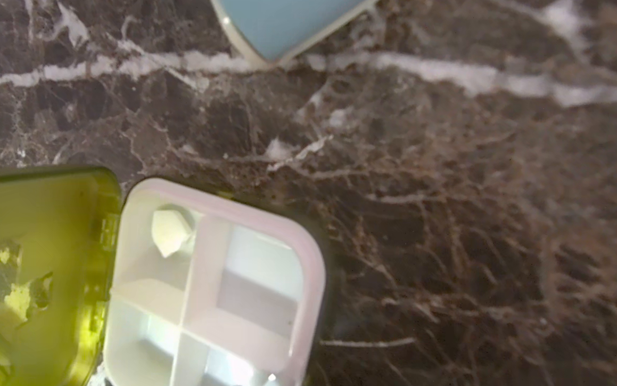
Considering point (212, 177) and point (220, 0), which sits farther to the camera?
point (212, 177)

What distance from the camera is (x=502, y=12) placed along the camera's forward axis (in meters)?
0.089

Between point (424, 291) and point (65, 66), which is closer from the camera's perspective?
point (424, 291)

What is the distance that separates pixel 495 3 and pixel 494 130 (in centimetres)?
2.7

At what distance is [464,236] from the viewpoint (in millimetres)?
92

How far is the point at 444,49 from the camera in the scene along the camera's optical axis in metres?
0.092

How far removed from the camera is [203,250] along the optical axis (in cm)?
9.7

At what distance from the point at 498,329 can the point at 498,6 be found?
0.232ft

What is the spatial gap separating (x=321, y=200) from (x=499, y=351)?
0.055 m

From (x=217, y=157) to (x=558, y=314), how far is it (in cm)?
9.6

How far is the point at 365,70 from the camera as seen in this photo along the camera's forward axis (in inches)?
3.85

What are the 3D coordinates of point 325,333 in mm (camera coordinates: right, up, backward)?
(4, -38, -104)

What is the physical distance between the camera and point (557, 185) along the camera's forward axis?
0.284 ft

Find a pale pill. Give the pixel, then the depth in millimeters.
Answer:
[169,232], 102 millimeters

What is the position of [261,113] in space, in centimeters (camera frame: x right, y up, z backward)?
(-1.5, 2.2, -10.7)

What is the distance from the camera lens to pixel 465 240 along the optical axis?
0.303 feet

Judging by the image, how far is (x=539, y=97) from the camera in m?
0.087
